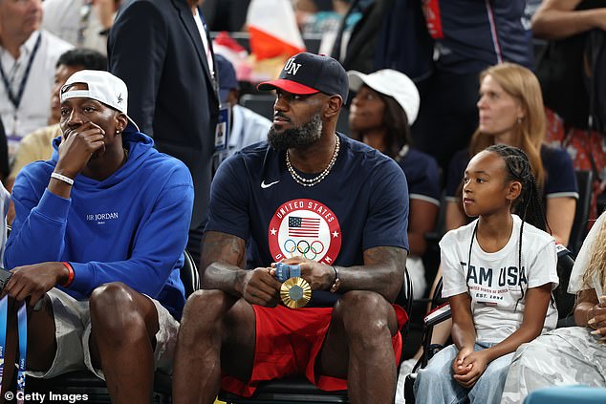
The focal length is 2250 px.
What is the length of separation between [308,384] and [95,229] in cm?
113

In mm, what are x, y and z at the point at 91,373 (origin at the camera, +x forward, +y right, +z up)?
(8367, -786, -639)

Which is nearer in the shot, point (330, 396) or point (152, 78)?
point (330, 396)

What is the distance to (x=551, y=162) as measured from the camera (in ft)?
36.2

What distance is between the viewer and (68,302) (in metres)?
8.40

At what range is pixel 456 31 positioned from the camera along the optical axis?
1253 cm

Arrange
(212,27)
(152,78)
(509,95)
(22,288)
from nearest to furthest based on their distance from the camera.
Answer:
(22,288) < (152,78) < (509,95) < (212,27)

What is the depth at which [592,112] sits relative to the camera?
12.2 metres

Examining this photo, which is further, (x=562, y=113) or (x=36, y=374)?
(x=562, y=113)

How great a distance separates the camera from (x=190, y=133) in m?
9.98

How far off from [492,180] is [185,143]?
187cm

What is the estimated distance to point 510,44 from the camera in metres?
12.7

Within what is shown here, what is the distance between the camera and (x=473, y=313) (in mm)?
8641

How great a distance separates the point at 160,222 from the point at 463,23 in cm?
437

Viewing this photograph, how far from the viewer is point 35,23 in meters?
14.0

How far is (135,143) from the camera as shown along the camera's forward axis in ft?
29.7

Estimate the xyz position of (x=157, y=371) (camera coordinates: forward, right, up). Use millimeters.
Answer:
(8437, -546, -633)

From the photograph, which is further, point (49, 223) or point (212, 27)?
point (212, 27)

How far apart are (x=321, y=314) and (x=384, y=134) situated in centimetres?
387

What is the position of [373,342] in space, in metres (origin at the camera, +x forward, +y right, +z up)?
(7.72, 0.24, -0.48)

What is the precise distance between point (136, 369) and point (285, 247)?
1122 mm

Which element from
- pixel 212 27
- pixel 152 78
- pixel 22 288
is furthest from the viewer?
pixel 212 27

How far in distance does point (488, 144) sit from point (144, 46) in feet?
7.81
